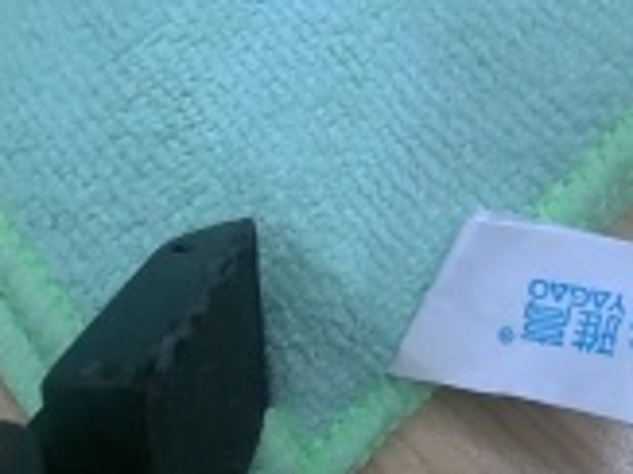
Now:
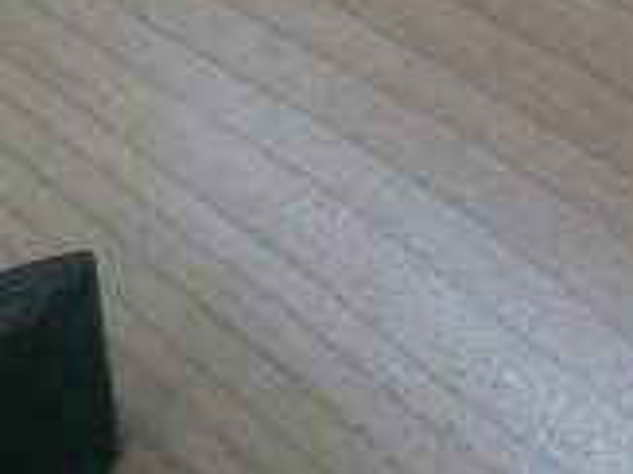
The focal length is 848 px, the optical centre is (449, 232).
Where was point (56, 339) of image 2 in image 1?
on the gripper
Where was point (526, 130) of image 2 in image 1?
out of view
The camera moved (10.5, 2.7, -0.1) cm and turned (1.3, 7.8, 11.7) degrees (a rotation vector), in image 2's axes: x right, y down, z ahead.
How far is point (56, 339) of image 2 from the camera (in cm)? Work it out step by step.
Match in image 1: it moves with the camera, so can't triangulate
Estimated depth ≈ 7.3 cm
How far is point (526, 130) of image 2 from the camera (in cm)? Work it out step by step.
Match in image 1: out of view, so can't triangulate
Estimated depth ≈ 11.4 cm
